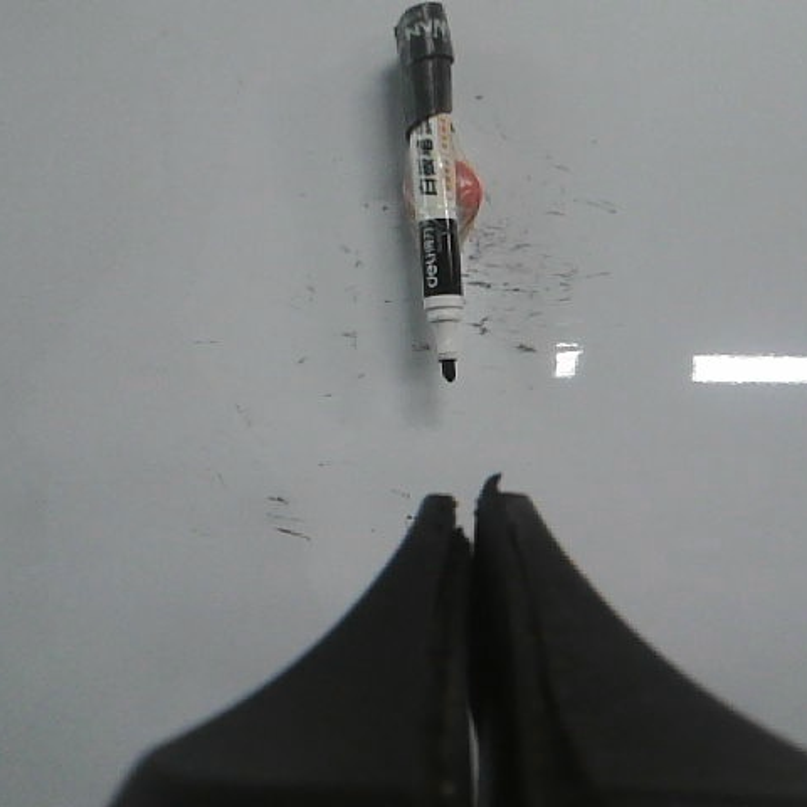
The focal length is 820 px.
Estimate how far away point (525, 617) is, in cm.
8.7
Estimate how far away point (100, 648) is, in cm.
31.3
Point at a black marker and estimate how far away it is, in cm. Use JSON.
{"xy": [424, 49], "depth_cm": 29.5}
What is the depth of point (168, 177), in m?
0.32
